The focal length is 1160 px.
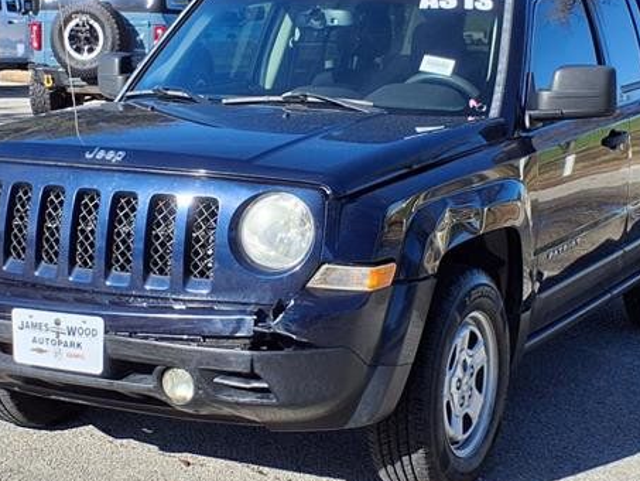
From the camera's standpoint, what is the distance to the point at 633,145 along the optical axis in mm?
5317

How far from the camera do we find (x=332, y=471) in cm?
416

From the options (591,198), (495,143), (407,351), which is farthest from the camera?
(591,198)

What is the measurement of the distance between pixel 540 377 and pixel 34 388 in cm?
254

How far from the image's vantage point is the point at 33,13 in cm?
2188

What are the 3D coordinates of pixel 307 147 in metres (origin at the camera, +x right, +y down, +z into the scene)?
(-0.04, -0.29, 3.63)

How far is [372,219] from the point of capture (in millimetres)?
3381

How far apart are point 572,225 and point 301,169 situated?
1687 millimetres

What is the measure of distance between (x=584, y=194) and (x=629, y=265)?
81 cm

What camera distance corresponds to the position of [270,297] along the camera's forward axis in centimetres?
331

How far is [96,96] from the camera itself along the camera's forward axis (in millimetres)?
15051

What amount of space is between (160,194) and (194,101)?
120cm

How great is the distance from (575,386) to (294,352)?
2.30 meters

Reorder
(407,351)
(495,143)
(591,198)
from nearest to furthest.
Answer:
(407,351) < (495,143) < (591,198)

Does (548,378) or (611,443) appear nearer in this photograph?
(611,443)

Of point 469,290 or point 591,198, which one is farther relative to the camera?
point 591,198

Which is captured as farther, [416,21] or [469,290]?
[416,21]

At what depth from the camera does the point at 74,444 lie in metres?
4.36

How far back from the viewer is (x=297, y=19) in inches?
194

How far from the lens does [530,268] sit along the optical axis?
4.29 meters

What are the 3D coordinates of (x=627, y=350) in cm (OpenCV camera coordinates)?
(154, 55, 586)

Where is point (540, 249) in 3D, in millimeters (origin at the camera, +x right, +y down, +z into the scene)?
(828, 34, 4389)

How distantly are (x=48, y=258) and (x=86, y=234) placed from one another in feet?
0.52
